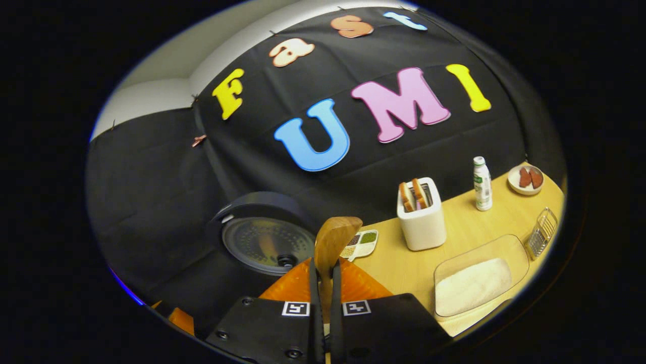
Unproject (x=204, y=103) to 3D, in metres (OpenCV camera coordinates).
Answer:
(-0.776, -0.609, 0.700)

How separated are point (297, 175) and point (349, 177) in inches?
9.67

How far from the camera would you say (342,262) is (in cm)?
11.9

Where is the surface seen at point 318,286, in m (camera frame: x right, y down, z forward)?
(-0.003, 0.076, 0.088)

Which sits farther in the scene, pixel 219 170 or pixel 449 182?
pixel 219 170

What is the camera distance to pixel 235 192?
0.736 meters

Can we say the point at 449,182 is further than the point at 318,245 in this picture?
Yes

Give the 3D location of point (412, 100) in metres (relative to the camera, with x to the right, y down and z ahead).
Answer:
(0.370, -0.401, 0.506)

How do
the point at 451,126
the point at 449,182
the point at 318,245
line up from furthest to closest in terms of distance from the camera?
the point at 449,182, the point at 451,126, the point at 318,245

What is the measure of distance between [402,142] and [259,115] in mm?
674

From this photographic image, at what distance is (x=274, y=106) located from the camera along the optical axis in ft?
2.186

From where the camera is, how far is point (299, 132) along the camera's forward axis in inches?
27.22

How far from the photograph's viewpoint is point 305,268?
11.0 cm

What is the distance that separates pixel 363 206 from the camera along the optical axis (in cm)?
73.0

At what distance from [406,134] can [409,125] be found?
0.160ft

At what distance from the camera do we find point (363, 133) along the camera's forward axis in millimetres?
624

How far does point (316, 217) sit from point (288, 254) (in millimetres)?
515

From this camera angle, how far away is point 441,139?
0.522 metres

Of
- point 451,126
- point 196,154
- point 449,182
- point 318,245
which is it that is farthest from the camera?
point 196,154

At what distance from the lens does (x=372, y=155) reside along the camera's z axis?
64.4cm

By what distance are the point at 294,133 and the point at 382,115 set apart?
399 millimetres

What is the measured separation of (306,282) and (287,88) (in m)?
0.829

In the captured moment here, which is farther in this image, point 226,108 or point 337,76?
point 226,108
